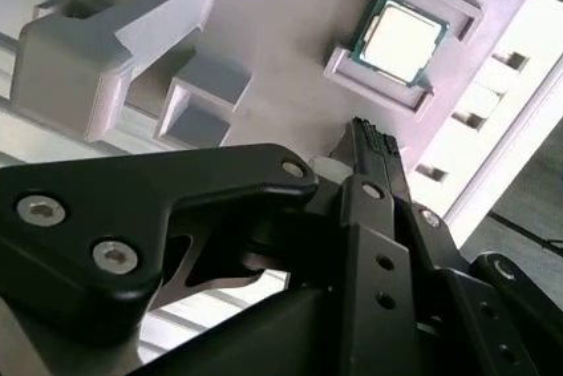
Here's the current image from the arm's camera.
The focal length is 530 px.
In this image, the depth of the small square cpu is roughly 26.0 cm.
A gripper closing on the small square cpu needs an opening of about 3.7 cm.
